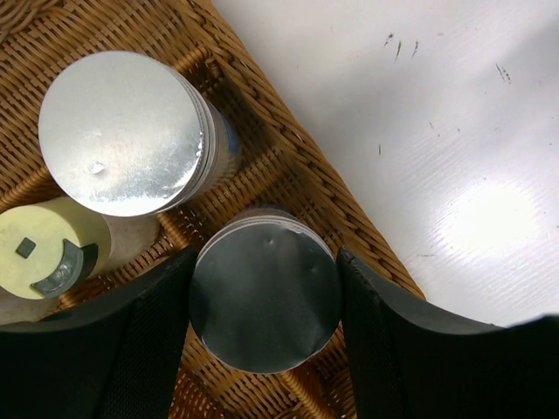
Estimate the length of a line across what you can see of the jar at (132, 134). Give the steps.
Physical size ≈ 5.7 cm
Edge pixels: (92, 55), (170, 207)
Size in pixels = sqrt((170 - 92)^2 + (207 - 55)^2) = 171 px
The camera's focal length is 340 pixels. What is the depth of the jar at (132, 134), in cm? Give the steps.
Depth = focal length * physical size / size in pixels = 340 * 5.7 / 171 = 11.3 cm
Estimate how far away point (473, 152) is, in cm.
28.0
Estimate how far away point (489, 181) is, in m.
0.28
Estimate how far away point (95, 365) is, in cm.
6.7
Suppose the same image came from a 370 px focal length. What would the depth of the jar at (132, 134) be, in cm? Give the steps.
Depth = focal length * physical size / size in pixels = 370 * 5.7 / 171 = 12.3 cm
